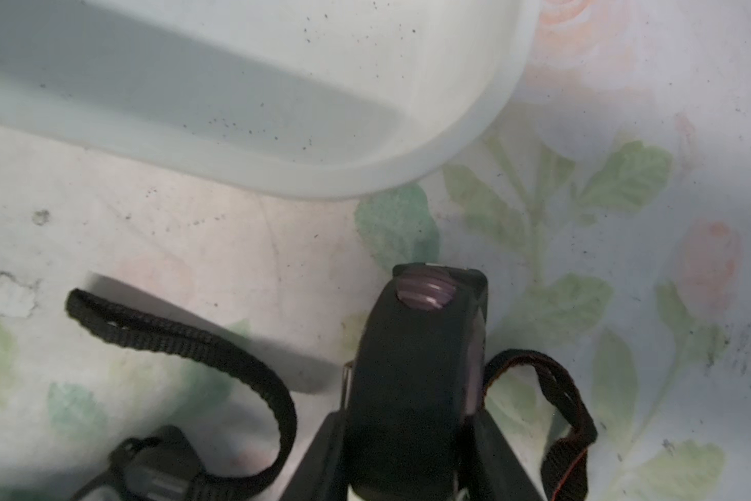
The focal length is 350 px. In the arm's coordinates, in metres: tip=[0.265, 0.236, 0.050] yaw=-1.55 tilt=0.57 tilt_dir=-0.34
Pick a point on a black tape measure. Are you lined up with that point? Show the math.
Black tape measure: at (416, 349)
Going straight down, the gripper lands at: (401, 424)
Error right in the image ≈ 0.000 m
Error up in the image ≈ 0.022 m
Image right, in the arm's axes = (cos(yaw), sin(yaw)) = (cos(-1.55), sin(-1.55)) = (0.021, -1.000)
Image up, in the arm's axes = (-sin(yaw), cos(yaw)) = (1.000, 0.021)
Move = error right * image right + error up * image up = 0.000 * (0.021, -1.000) + 0.022 * (1.000, 0.021) = (0.022, 0.000) m
New position = tip + move = (0.265, 0.236) + (0.022, 0.000) = (0.287, 0.236) m
Length of the move = sqrt(0.022^2 + 0.000^2) = 0.022 m
Lined up (within 0.02 m)? 0.022 >= 0.02, so no
